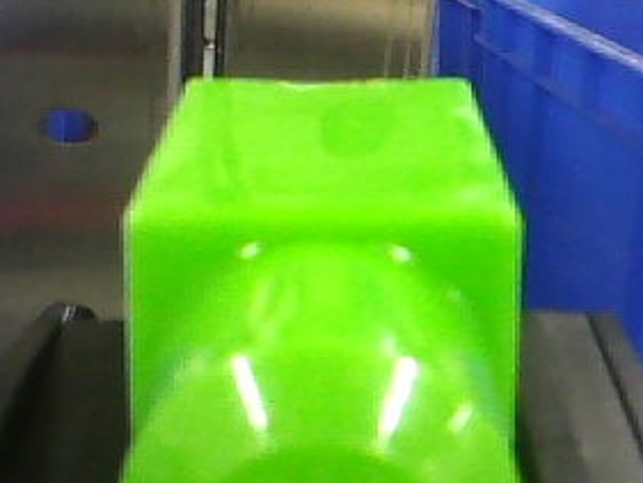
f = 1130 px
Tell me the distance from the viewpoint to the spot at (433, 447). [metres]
0.081m.
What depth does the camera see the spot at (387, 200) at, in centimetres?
9.2cm.
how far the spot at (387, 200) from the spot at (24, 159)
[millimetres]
171mm.
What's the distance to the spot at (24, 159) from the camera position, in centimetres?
24.8cm.
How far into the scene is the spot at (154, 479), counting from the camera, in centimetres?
8.4cm.
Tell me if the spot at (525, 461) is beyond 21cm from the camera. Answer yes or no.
No.
